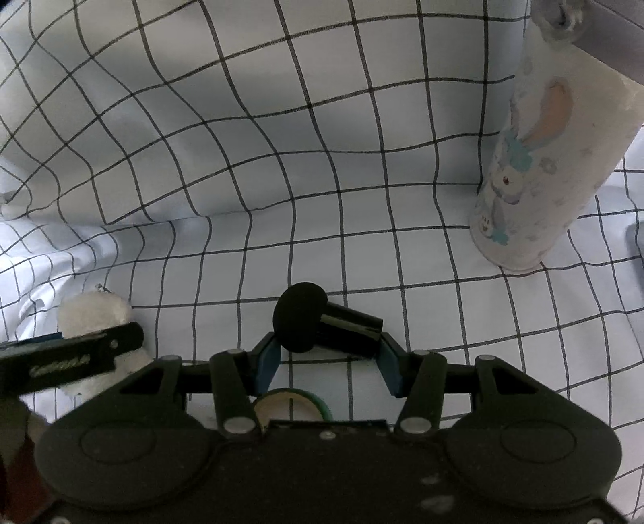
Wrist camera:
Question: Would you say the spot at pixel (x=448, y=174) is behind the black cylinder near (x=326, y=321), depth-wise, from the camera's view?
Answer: Yes

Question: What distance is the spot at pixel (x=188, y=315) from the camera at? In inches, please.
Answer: 8.3 in, roughly.

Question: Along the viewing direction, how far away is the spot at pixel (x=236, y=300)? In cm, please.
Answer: Estimated at 21.2 cm.

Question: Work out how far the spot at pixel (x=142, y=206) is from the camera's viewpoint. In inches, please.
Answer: It's about 8.0 in away.

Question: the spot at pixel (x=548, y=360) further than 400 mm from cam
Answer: No

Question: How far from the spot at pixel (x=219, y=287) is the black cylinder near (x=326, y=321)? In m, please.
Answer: Looks like 0.116 m.

